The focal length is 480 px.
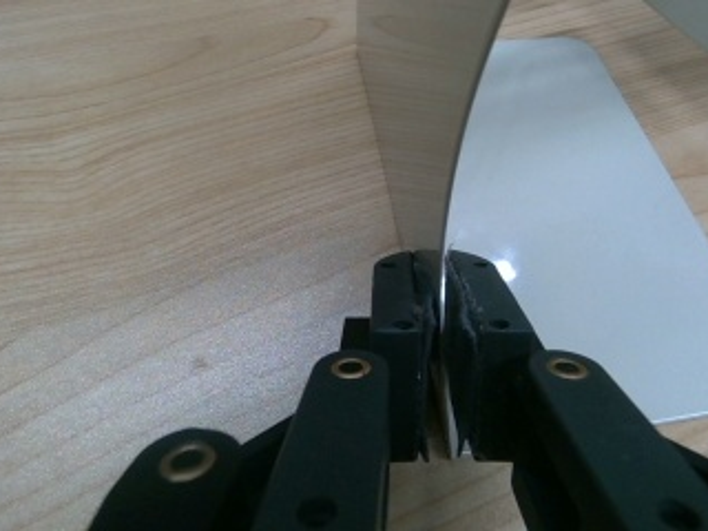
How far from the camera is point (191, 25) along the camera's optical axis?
0.17m

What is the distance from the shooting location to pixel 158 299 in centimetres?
11.6

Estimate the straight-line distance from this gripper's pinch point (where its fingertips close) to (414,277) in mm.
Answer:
22

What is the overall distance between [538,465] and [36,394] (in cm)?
10.0

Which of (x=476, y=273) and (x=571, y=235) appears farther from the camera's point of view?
(x=571, y=235)

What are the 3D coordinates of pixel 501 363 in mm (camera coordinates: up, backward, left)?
(-15, -72, -23)

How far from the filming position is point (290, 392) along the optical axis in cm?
10.5

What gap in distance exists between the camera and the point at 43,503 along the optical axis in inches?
3.68

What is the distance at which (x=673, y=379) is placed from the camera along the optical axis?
0.11m

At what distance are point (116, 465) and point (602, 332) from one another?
111 mm

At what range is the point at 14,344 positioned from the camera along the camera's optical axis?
4.33 inches

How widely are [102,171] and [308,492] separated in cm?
11.9

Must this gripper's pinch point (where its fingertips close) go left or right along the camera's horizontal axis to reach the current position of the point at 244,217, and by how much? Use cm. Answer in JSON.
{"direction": "left", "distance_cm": 4.5}

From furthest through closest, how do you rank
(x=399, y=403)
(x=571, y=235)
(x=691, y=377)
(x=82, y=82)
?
1. (x=82, y=82)
2. (x=571, y=235)
3. (x=691, y=377)
4. (x=399, y=403)

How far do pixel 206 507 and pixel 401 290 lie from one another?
47 mm

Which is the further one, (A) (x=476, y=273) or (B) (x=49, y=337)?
(B) (x=49, y=337)

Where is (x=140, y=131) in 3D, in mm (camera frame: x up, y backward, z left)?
(39, -145, 62)

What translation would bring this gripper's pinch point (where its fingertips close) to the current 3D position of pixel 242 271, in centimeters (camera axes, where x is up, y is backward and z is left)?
(0.6, -0.8, 4.4)

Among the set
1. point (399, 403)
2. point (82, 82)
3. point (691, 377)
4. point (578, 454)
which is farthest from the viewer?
point (82, 82)

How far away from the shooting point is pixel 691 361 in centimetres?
10.9

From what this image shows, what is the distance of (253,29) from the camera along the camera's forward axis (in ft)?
0.57

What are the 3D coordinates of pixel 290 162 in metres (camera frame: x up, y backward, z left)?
(0.030, -0.140, 0.018)

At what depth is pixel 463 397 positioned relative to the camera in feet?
0.26

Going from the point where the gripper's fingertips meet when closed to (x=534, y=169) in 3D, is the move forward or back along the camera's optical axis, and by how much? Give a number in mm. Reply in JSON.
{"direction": "forward", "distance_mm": 28}

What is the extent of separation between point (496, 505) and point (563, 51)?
157mm

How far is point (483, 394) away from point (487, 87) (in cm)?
12.1

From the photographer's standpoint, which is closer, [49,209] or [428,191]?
[428,191]
